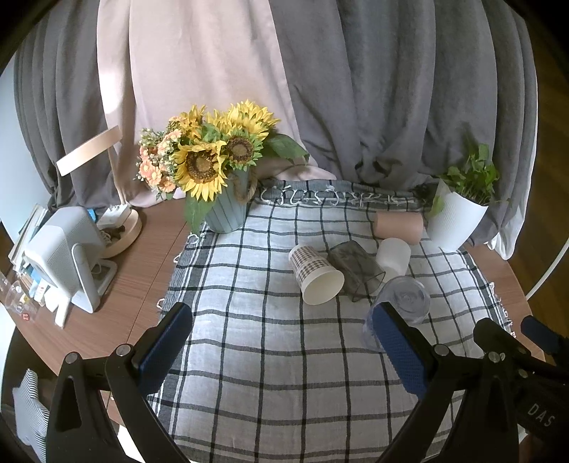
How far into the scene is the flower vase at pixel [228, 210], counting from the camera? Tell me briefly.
About 17.1 in from the camera.
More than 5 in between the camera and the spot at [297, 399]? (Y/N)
Y
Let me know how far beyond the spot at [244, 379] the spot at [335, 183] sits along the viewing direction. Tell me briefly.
By about 11.8 in.
